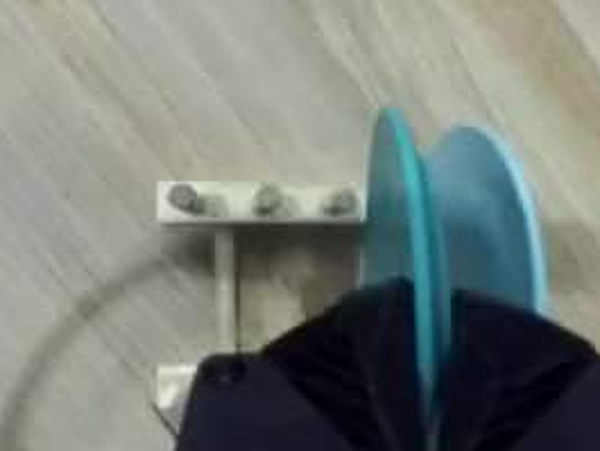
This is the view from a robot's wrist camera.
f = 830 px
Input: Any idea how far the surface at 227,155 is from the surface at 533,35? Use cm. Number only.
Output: 13.6
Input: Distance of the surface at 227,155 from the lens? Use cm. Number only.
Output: 33.0
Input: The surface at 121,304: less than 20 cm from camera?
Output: No.
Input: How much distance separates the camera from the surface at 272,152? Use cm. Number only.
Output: 33.1
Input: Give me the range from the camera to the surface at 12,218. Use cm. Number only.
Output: 32.4
